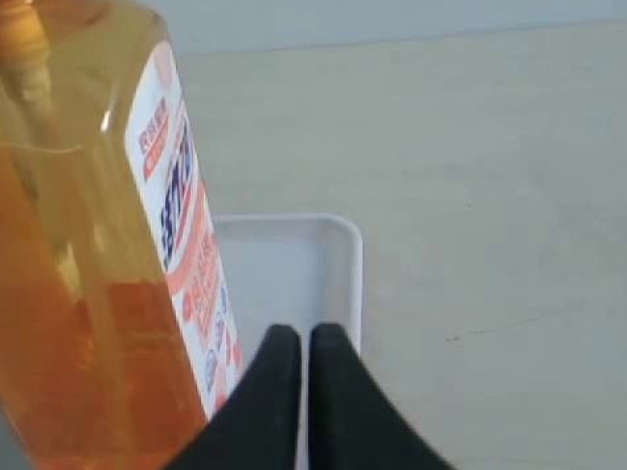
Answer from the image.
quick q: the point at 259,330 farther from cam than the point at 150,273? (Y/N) Y
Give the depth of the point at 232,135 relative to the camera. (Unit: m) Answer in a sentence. The distance between the lens and the point at 232,135 is 0.522 m.
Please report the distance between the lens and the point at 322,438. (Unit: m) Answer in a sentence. From the look of it, the point at 322,438 is 0.087 m from the camera.
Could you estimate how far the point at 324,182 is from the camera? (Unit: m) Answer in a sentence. Relative to the camera, the point at 324,182 sits at a depth of 0.460 m.
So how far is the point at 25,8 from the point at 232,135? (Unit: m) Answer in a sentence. Measured in 3D, the distance from the point at 25,8 to the point at 232,135 is 0.355 m.
